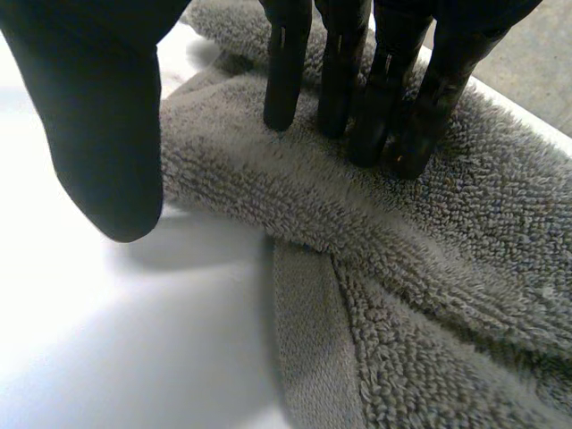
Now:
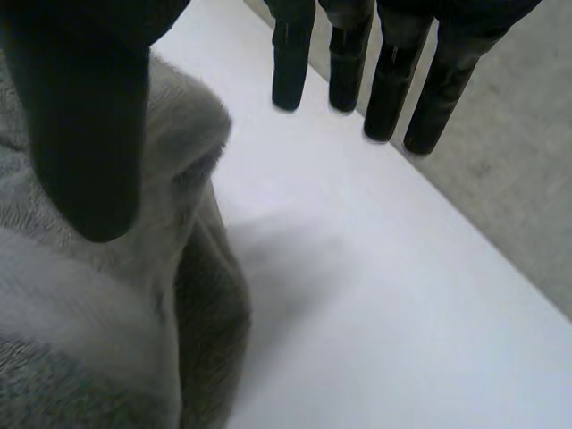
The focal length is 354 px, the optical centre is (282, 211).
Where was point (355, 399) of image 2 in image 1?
out of view
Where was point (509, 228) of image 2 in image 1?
out of view
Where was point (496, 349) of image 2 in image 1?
out of view
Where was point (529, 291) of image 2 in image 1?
out of view
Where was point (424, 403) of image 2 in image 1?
out of view
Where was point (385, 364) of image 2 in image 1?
out of view
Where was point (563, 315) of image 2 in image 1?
out of view
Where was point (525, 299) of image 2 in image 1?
out of view
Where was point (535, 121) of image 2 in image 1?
out of view
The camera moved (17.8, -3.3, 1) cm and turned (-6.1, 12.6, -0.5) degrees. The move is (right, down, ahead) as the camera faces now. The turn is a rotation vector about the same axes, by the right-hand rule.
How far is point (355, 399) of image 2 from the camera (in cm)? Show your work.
Match in image 1: out of view, so can't triangulate
Depth ≈ 33.6 cm
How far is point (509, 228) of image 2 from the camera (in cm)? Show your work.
Match in image 1: out of view, so can't triangulate
Depth ≈ 55.0 cm
